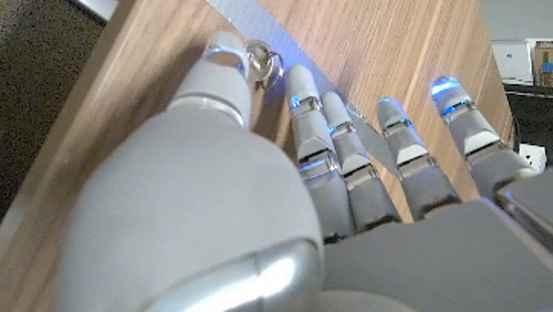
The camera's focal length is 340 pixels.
Operator: Find the depth of the small metal key located at 261,61. I need it in centimeters.
Robot: 17 cm
Operator: Let me know the depth of the surface at 34,143. I need it in centimeters.
Robot: 89 cm
Operator: Assess if the surface at 63,65 is at a larger distance from the camera than the surface at 142,42.
Robot: yes
Operator: Please compute the straight-line distance between the small metal key located at 261,61 and the surface at 63,65. I need it in centimeters.
Robot: 90 cm
Operator: Which is at less depth: the surface at 116,130 or the surface at 14,149?
Robot: the surface at 116,130
Operator: Depth to the surface at 72,34, please. I need it in centimeters.
Robot: 90 cm
